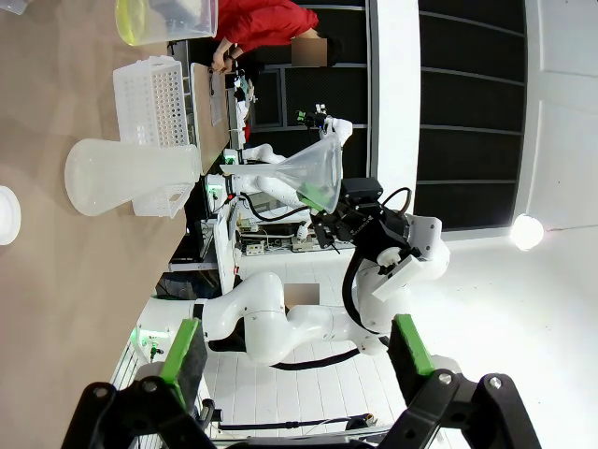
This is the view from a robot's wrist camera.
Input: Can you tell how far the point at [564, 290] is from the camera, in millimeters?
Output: 3376mm.
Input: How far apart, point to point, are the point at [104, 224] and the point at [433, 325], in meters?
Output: 3.597m.
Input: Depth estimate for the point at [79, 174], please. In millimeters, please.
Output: 373mm.
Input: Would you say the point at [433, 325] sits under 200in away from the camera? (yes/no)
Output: Yes.
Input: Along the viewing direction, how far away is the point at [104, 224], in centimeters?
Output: 45.2cm.
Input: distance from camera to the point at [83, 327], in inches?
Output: 14.2in.
